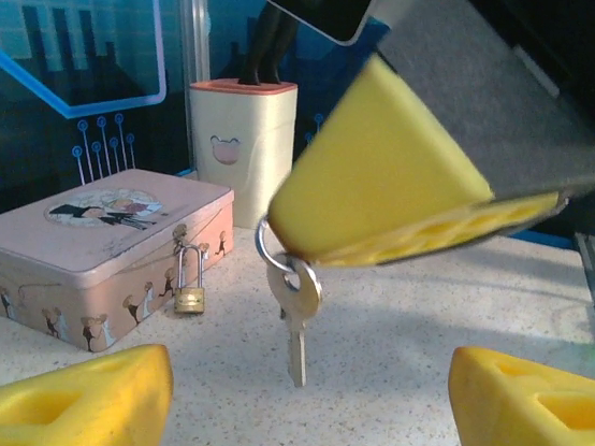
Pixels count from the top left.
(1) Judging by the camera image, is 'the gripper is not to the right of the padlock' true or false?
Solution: false
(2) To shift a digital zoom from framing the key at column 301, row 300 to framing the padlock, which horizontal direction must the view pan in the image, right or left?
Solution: left
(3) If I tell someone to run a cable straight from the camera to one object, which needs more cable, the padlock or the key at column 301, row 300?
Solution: the padlock
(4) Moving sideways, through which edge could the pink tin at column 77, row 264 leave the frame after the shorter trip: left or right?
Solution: left
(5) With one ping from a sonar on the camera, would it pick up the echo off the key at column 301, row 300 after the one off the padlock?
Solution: no
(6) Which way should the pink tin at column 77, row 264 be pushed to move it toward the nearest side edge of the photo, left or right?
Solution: left
